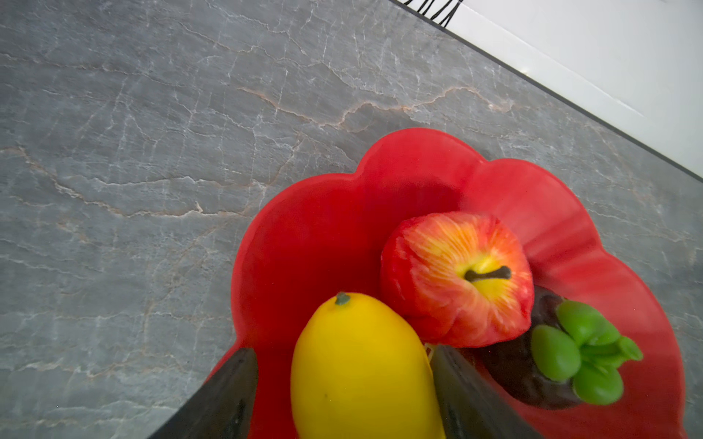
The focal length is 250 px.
Prompt: To move the red bowl at pixel (313,241) onto the spot where the apple at pixel (455,267) is, which way and how far in camera left/right, up/down and forward/back? Report lengths in centimetres. Use signs: + is right and down and forward.
Response: (6.4, 0.8, -2.3)

Prompt: Down or up in the picture: which way must the smooth lemon go to end up at the apple?
Response: up

Prompt: Is the red bowl at pixel (313,241) positioned nearer to the camera than the smooth lemon, or farther away from it? Answer with closer or farther.
Response: farther

